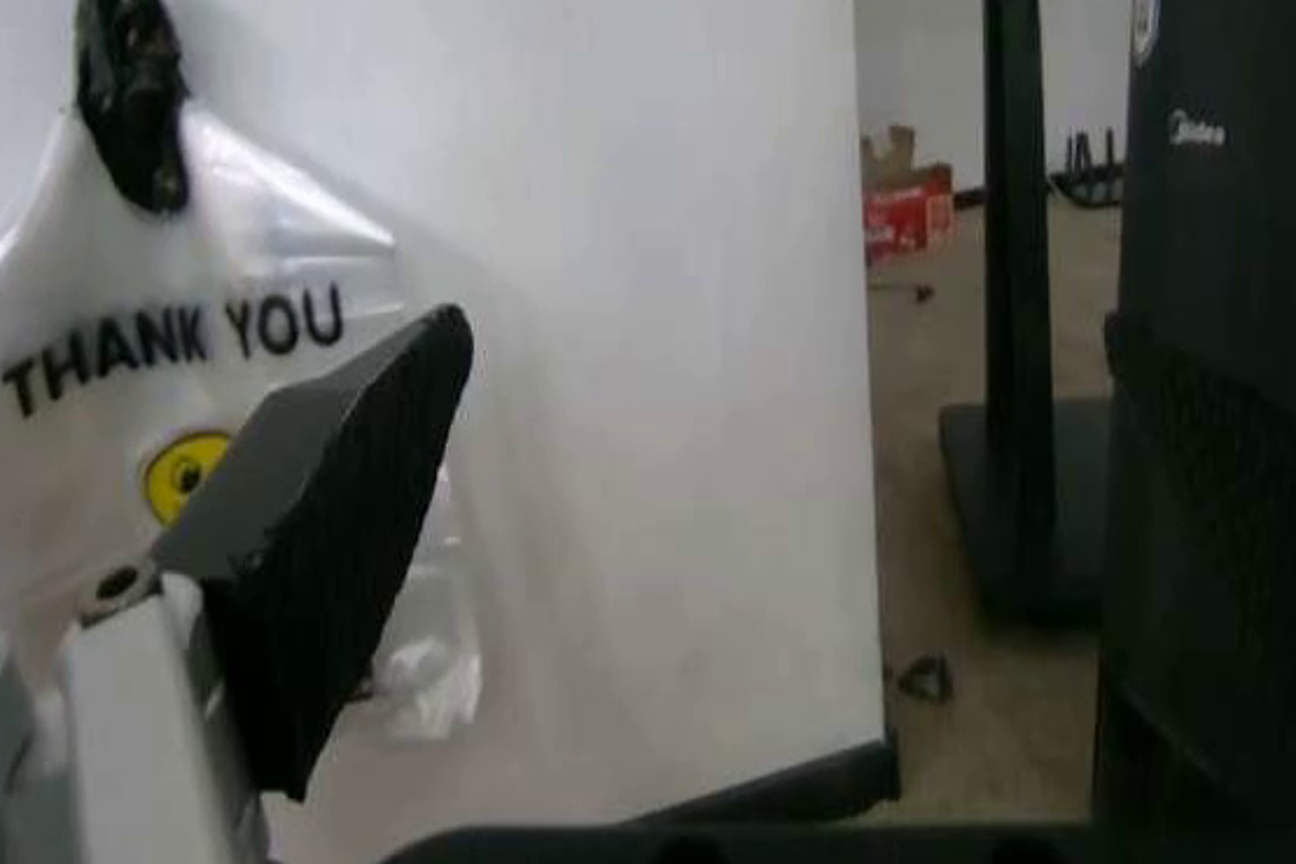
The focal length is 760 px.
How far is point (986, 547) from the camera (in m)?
0.949
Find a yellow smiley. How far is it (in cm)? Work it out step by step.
Pixel: (169, 470)
Edge pixels: (150, 506), (205, 433)
Size in pixels = √((205 - 150)² + (506 - 433)²) = 91 px
True size ≈ 6.1 cm
Distance = focal length × true size / size in pixels = 760 × 6.1 / 91 = 50.9 cm
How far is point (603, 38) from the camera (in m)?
0.562
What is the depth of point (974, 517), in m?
1.005
